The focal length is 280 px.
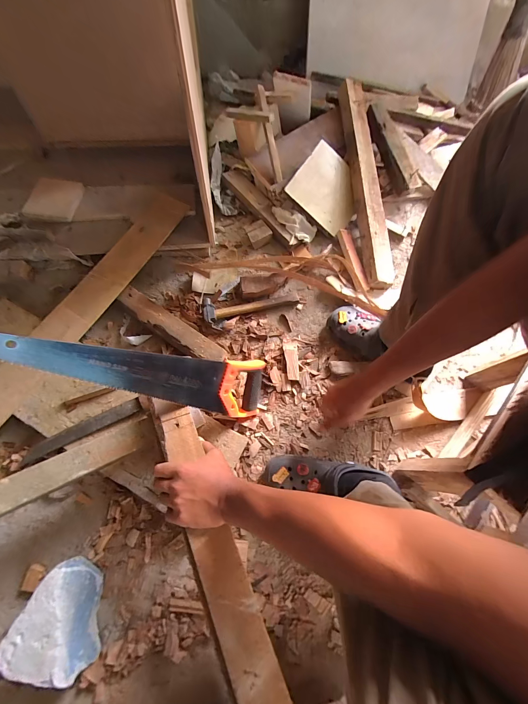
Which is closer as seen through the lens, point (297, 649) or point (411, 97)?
point (297, 649)

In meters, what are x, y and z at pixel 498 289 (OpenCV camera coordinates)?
(0.260, -0.069, 0.306)

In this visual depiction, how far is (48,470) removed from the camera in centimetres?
42.4

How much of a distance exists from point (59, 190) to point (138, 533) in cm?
86.3

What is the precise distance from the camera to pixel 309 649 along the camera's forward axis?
0.471 meters

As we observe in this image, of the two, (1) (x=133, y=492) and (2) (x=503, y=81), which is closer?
(1) (x=133, y=492)

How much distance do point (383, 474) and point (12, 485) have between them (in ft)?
2.044

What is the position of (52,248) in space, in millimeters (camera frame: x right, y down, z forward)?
(-539, -264, 705)

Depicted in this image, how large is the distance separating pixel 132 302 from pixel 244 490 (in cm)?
52.1

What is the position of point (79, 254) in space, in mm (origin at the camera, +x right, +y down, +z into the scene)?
(-475, -251, 712)

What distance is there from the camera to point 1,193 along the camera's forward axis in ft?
2.388

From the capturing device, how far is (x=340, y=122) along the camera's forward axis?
80.4 centimetres

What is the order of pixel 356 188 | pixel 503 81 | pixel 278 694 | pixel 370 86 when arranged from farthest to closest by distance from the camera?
1. pixel 503 81
2. pixel 370 86
3. pixel 356 188
4. pixel 278 694

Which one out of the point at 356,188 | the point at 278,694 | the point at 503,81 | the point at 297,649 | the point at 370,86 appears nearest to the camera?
the point at 278,694

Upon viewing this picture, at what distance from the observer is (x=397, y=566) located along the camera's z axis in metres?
0.184

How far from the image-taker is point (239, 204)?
81.8cm

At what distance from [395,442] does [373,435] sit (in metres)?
0.048

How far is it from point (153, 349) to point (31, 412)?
26.4cm

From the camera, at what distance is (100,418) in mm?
554

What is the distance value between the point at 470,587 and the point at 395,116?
121.3 centimetres

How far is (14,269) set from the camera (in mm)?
693

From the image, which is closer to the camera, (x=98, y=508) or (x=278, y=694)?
(x=278, y=694)

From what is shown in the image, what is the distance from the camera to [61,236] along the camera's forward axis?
696 mm
